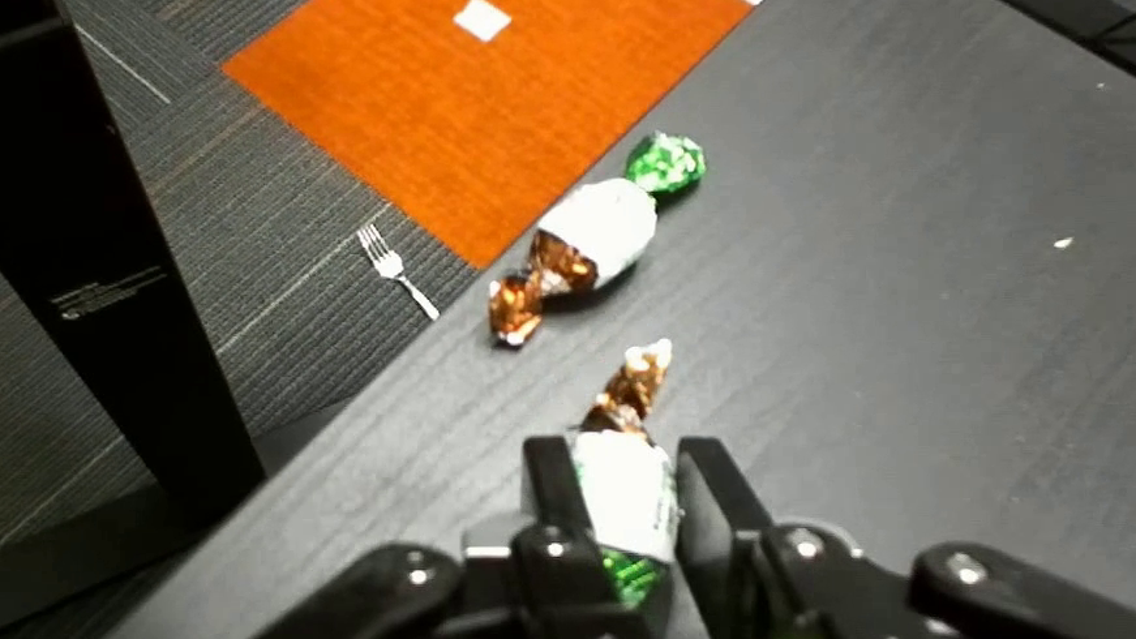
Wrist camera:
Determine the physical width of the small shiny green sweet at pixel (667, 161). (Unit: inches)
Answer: I'd say 0.6in.
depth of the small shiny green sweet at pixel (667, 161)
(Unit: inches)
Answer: The small shiny green sweet at pixel (667, 161) sits about 8.6in away.
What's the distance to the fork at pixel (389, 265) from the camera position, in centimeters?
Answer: Roughly 109.3cm.
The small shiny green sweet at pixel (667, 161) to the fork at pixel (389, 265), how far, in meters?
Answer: About 0.888m.
